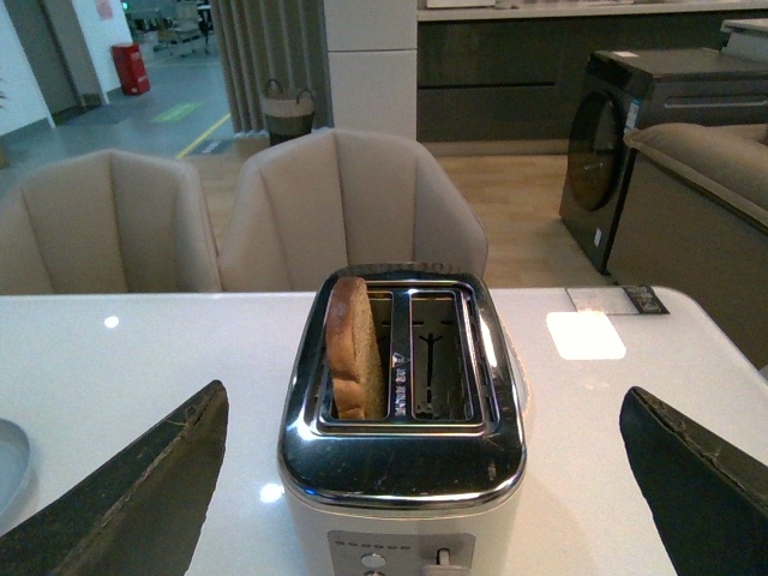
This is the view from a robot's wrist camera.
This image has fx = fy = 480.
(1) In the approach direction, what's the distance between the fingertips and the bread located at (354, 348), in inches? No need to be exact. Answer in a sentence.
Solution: For the fingertips to be even with the bread located at (354, 348), the arm must advance 7 inches.
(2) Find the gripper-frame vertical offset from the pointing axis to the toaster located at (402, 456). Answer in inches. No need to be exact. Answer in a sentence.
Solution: In the end effector's frame, the vertical correction needed to align with the toaster located at (402, 456) is 6 inches down.
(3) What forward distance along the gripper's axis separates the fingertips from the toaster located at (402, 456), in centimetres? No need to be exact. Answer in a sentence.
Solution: To be level with the toaster located at (402, 456), the gripper must still advance 11 centimetres.
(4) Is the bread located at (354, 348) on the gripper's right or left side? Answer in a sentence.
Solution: The bread located at (354, 348) lies to the gripper's left.
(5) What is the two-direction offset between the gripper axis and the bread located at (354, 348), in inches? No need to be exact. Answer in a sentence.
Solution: The alignment correction needed for the bread located at (354, 348) in the gripper frame is 1 inch left and 5 inches down.
